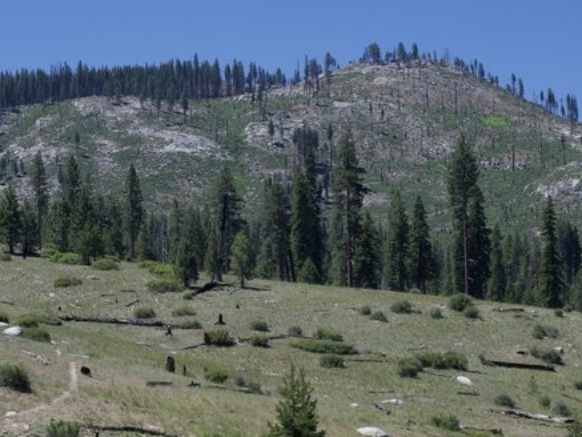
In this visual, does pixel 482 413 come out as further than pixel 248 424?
Yes

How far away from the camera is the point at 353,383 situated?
44.8 metres

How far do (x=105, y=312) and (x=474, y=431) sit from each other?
105ft

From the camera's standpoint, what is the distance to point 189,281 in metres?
73.6

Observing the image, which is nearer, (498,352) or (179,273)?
(498,352)

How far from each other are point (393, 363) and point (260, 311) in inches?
592

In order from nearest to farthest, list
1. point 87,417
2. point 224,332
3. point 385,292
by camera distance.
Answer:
1. point 87,417
2. point 224,332
3. point 385,292

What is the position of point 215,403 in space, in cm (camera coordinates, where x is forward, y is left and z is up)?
(3258, 306, -742)

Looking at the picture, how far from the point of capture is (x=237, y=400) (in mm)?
34004

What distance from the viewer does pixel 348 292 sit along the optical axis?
232ft

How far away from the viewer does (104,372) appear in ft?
116

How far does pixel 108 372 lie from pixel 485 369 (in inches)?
1024

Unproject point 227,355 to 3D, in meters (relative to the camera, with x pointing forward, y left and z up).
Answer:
(49.27, 3.90, -8.32)

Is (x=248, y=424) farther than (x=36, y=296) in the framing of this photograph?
No

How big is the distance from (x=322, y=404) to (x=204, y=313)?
79.7 ft

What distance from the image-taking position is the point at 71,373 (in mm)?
33018

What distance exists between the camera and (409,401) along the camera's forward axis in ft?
137

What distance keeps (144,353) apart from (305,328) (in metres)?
16.1

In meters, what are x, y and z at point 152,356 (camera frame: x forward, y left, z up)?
(44.65, 7.66, -7.62)

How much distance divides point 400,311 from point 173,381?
30.6 m

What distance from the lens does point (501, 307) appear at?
65.3m

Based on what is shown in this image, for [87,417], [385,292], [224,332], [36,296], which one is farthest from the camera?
[385,292]

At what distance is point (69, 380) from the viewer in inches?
1250
